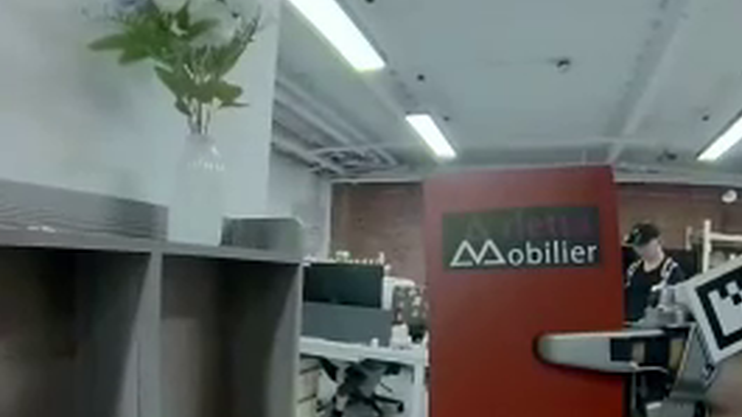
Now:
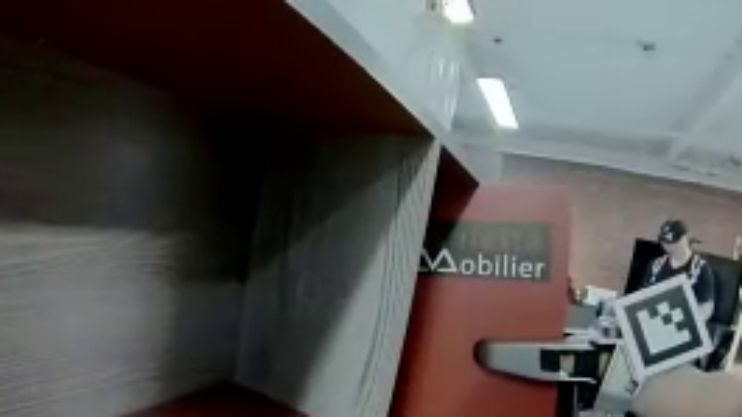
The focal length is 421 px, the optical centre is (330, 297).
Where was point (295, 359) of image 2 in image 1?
[105, 414]
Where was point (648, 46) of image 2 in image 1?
[562, 61]
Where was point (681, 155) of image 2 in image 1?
[619, 157]
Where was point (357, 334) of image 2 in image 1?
[132, 391]
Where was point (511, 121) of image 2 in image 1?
[448, 151]
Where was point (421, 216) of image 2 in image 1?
[153, 309]
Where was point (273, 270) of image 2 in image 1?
[87, 350]
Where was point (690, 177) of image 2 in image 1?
[632, 177]
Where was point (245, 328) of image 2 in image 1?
[79, 392]
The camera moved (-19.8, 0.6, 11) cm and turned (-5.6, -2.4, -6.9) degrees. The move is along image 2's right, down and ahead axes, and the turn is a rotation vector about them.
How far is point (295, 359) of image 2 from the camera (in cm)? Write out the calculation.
In image 1: (105, 414)
Lens distortion: too large to triangulate
Depth by eye ≈ 30.8 cm
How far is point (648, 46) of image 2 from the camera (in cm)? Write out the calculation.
In image 1: (562, 61)
Lens distortion: too large to triangulate
Depth by eye ≈ 233.5 cm
